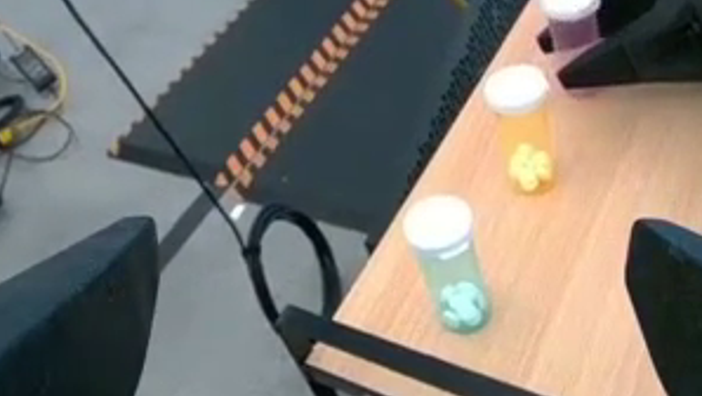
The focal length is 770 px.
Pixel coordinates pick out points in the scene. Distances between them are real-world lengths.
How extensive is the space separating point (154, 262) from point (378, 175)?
5.756ft

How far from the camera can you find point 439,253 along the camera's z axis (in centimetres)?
29.3

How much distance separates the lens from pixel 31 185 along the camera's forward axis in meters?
2.248

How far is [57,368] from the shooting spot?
0.254 feet

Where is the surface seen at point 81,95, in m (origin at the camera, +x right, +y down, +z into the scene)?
(-0.916, -0.347, 2.525)

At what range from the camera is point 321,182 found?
1894mm

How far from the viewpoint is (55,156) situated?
7.615 ft

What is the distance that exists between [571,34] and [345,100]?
1.728 metres

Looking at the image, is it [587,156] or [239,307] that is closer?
[587,156]

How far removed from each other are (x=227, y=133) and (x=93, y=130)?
1.661 ft

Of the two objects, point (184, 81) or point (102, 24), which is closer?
point (184, 81)

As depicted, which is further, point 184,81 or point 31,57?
point 31,57

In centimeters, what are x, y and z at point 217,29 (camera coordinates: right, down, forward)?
(-46.0, -57.9, 256.7)

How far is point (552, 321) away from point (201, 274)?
5.119 feet

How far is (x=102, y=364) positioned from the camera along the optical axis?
8.8 centimetres

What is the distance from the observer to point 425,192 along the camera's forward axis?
1.292ft

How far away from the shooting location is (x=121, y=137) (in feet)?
7.513

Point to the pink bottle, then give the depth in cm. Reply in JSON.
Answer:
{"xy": [568, 15], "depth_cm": 36.7}
